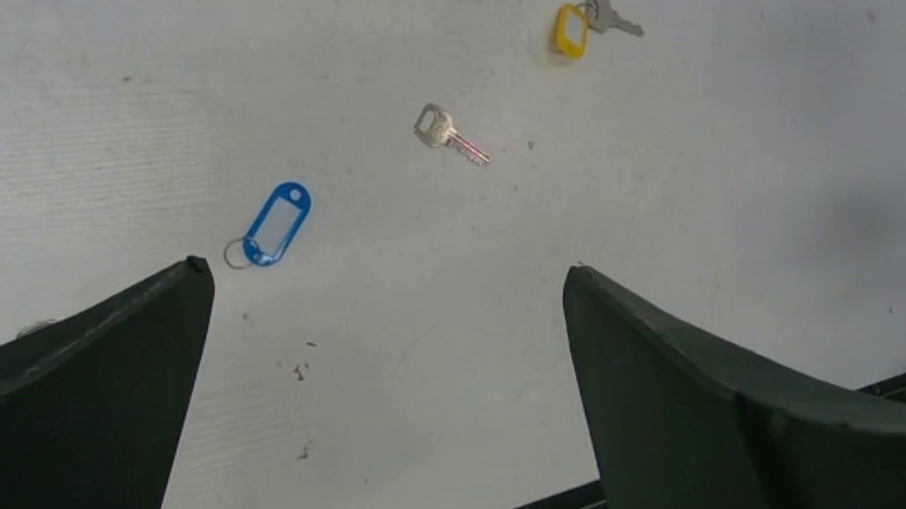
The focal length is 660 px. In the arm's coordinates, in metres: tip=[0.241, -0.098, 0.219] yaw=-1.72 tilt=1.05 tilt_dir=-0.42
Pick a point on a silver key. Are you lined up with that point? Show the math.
Silver key: at (433, 128)
Where the gripper would land if it went straight down: (230, 273)
Offset right in the image ≈ 0.115 m
Offset up in the image ≈ 0.087 m
Image right, in the arm's axes = (cos(yaw), sin(yaw)) = (cos(-1.72), sin(-1.72)) = (-0.149, -0.989)
Image up, in the arm's axes = (-sin(yaw), cos(yaw)) = (0.989, -0.149)
Move = offset right × image right + offset up × image up = 0.115 × (-0.149, -0.989) + 0.087 × (0.989, -0.149) = (0.069, -0.127) m
Target = tip + move = (0.241, -0.098) + (0.069, -0.127) = (0.310, -0.225) m
Length of the move = √(0.069² + (-0.127)²) = 0.145 m
Lined up (within 0.02 m)? 0.145 ≥ 0.02, so no
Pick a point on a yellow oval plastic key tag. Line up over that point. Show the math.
Yellow oval plastic key tag: at (570, 32)
Where the gripper would land if it went straight down: (230, 273)
Offset right in the image ≈ 0.209 m
Offset up in the image ≈ 0.158 m
Image right, in the arm's axes = (cos(yaw), sin(yaw)) = (cos(-1.72), sin(-1.72)) = (-0.149, -0.989)
Image up, in the arm's axes = (-sin(yaw), cos(yaw)) = (0.989, -0.149)
Move = offset right × image right + offset up × image up = 0.209 × (-0.149, -0.989) + 0.158 × (0.989, -0.149) = (0.125, -0.230) m
Target = tip + move = (0.241, -0.098) + (0.125, -0.230) = (0.366, -0.328) m
Length of the move = √(0.125² + (-0.230)²) = 0.262 m
Lined up already (within 0.02 m)? 0.262 ≥ 0.02, so no
